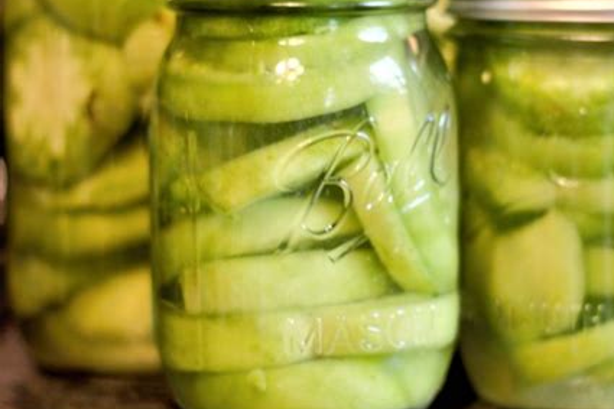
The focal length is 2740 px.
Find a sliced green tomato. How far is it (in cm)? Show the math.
Pixel: (307, 334)
Opposite edges: (162, 346), (457, 320)
Size in the image = √((457 − 162)² + (346 − 320)²) = 296 px
True size ≈ 7.7 cm
Distance from the camera = focal length × true size ÷ size in the image = 2740 × 7.7 ÷ 296 = 71.3 cm
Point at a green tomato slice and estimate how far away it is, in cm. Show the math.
Pixel: (317, 388)
Opposite edges: (178, 399), (444, 376)
Size in the image = √((444 − 178)² + (399 − 376)²) = 267 px
True size ≈ 7.0 cm
Distance from the camera = focal length × true size ÷ size in the image = 2740 × 7.0 ÷ 267 = 71.8 cm
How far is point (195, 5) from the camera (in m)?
0.719
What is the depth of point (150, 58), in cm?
77.2
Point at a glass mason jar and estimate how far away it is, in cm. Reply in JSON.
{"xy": [304, 184], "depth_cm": 70.9}
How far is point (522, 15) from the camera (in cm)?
74.0
